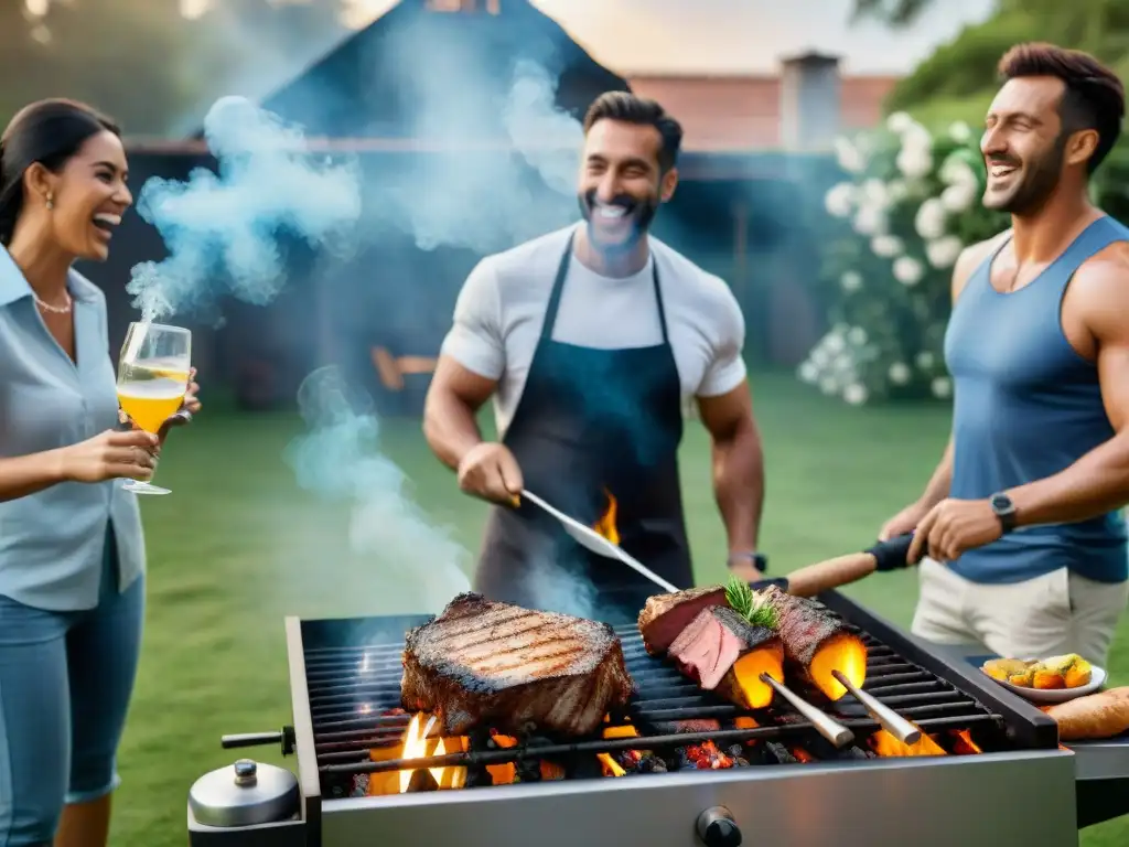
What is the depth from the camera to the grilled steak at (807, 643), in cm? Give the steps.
Opposite edges: (759, 590), (865, 677)
True span across the view ≈ 33.1 cm
Apparent span = √((865 - 759)² + (677 - 590)²) = 137 px
Focal length ≈ 1140 px
Distance from the camera = focal length · true span / apparent span = 1140 · 33.1 / 137 = 275.4 cm
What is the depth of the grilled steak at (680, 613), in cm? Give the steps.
Opposite edges: (645, 647), (724, 588)
True span across the view ≈ 25.7 cm
Apparent span = √((724 - 645)² + (647 - 588)²) = 99 px
Distance from the camera = focal length · true span / apparent span = 1140 · 25.7 / 99 = 295.9 cm
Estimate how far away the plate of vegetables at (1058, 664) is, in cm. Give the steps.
Opposite edges: (989, 677), (1105, 671)
True span across the view ≈ 28.5 cm
Apparent span = √((1105 - 989)² + (677 - 671)²) = 116 px
Distance from the camera = focal length · true span / apparent span = 1140 · 28.5 / 116 = 280.1 cm
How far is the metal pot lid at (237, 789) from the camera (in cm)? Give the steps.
Opposite edges: (188, 800), (298, 785)
True span across the view ≈ 21.6 cm
Apparent span = √((298 - 188)² + (800 - 785)²) = 111 px
Distance from the camera = focal length · true span / apparent span = 1140 · 21.6 / 111 = 221.8 cm
